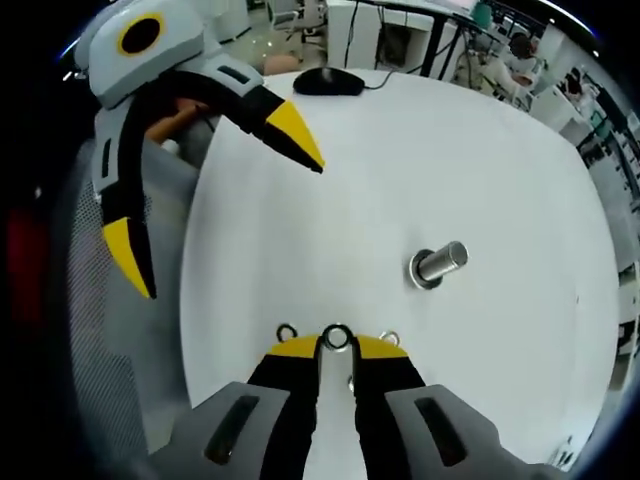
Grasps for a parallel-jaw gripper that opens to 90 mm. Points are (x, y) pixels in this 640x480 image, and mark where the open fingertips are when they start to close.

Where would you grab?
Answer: [[418, 232], [447, 300]]

